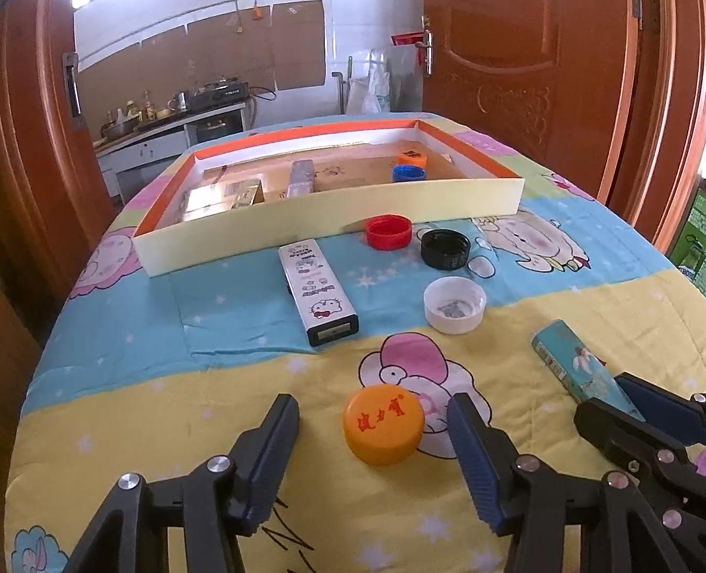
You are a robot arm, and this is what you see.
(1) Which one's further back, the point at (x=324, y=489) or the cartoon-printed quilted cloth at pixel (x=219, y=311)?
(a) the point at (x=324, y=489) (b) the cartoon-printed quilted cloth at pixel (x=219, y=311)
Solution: (b)
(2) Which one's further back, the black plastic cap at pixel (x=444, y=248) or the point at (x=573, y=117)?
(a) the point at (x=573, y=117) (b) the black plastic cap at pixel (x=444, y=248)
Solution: (a)
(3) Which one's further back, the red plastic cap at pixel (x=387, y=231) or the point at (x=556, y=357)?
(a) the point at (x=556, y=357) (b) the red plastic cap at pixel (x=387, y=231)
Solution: (b)
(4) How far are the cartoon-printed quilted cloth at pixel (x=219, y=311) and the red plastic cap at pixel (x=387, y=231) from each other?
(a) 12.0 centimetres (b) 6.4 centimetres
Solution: (a)
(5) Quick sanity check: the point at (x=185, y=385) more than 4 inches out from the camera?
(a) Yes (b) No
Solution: (a)
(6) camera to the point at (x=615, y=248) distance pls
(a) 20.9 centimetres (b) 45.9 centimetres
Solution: (a)
